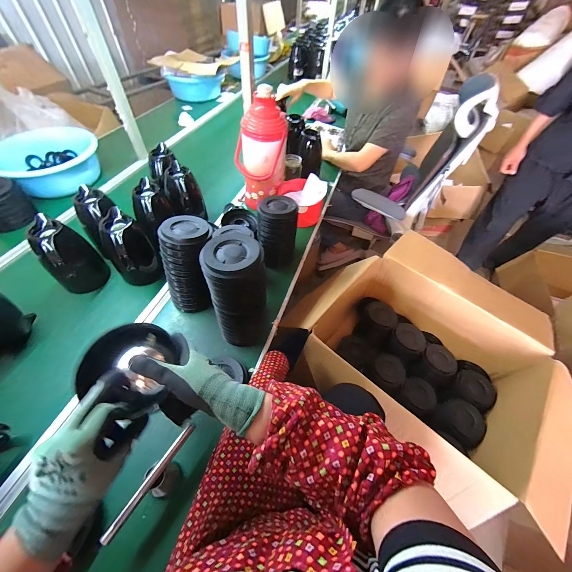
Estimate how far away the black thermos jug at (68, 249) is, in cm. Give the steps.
Edge pixels: (35, 216), (104, 286)
Actual size ≈ 27.3 cm
Size in the image = √((104 − 35)² + (286 − 216)²) = 98 px
Focal length ≈ 250 px
Distance from the camera = focal length × actual size / size in the image = 250 × 27.3 / 98 = 69.6 cm
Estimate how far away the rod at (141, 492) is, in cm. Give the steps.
Edge pixels: (193, 425), (100, 544)
Actual size ≈ 27.8 cm
Size in the image = √((193 − 100)² + (544 − 425)²) = 151 px
Distance from the camera = focal length × actual size / size in the image = 250 × 27.8 / 151 = 46.0 cm
